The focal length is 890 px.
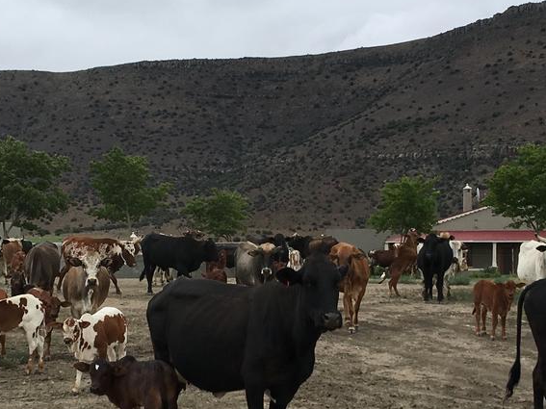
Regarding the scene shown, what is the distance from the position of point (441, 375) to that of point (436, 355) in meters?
2.16

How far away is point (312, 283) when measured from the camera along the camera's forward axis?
7.54m

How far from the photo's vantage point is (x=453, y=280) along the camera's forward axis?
126ft

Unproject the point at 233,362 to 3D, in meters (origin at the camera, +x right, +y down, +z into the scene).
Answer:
(-0.35, 1.40, 7.88)

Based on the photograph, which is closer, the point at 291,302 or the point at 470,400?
the point at 291,302

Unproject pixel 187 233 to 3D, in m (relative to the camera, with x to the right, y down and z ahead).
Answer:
(-2.95, 1.00, 30.59)

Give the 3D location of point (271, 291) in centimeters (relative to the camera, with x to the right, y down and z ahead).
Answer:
(-2, 78, 799)

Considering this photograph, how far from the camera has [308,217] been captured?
79.5 metres

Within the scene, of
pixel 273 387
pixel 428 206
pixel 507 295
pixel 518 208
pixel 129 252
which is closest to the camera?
pixel 273 387

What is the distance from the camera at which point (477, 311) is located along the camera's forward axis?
19.4 metres

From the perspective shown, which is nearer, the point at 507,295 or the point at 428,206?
the point at 507,295

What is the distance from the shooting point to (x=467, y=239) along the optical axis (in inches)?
2435

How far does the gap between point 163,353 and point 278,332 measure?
136 cm

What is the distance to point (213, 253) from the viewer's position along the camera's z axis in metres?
30.2

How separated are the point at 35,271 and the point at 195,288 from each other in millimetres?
14616

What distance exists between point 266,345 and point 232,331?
1.34ft

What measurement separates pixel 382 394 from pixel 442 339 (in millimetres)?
6428

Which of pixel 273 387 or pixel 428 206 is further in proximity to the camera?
pixel 428 206

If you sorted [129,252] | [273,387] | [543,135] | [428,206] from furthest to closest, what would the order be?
[543,135], [428,206], [129,252], [273,387]

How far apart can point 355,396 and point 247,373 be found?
4823 mm

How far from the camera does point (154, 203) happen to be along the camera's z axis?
220ft

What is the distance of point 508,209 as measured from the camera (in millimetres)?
48915

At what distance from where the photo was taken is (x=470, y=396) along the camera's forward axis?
1249 cm
